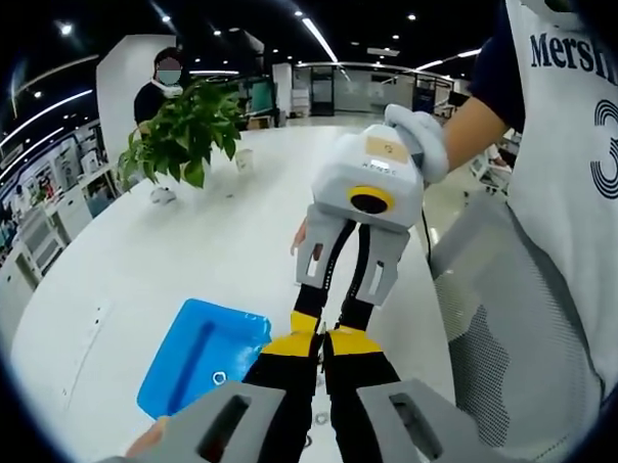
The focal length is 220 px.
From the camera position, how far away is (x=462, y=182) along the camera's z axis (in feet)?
8.704

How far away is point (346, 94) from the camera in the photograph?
5.436 meters

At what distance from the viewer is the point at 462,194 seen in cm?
232.1

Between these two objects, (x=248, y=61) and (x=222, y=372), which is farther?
(x=248, y=61)

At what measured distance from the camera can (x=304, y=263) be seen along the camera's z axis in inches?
6.61

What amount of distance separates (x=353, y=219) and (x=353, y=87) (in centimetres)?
674.9

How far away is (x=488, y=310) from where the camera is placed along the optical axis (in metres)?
0.215

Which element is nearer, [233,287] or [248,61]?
[233,287]

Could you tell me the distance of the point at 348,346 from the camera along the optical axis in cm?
8.8

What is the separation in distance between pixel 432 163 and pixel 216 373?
1.008ft

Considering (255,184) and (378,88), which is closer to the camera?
(255,184)

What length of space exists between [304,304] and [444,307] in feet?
0.942

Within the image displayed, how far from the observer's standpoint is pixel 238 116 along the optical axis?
537mm

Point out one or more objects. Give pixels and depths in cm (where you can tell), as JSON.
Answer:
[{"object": "person", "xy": [167, 76]}, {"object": "potted plant", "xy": [182, 136], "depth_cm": 39.9}]

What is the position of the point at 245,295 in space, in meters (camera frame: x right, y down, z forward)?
(-0.100, 0.100, 0.315)

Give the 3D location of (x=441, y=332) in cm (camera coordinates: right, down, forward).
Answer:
(18.2, 14.1, 23.4)

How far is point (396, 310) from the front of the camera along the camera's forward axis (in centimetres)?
27.8

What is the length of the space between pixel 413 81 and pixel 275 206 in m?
6.666
